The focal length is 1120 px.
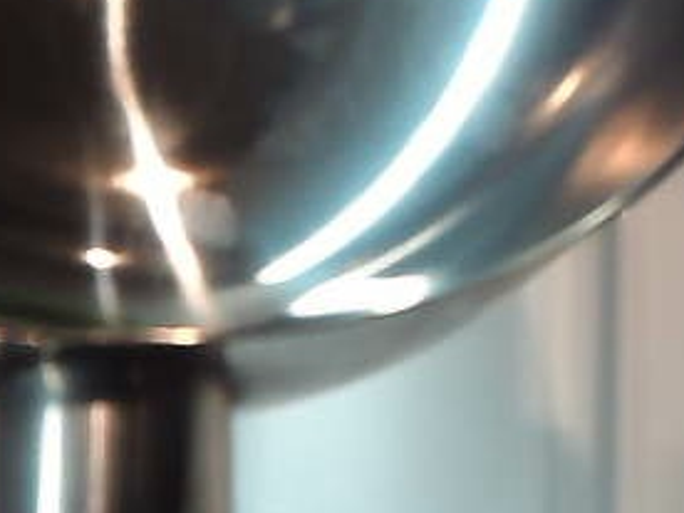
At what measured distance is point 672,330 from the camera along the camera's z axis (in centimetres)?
19.9

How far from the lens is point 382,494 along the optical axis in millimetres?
198

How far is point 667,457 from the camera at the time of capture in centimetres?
19.2

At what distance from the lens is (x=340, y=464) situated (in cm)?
20.1

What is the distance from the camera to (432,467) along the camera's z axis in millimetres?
198

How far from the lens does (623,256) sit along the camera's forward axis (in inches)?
8.05

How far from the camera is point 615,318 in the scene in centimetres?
20.1

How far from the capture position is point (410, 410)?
20.2 centimetres

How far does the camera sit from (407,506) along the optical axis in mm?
197
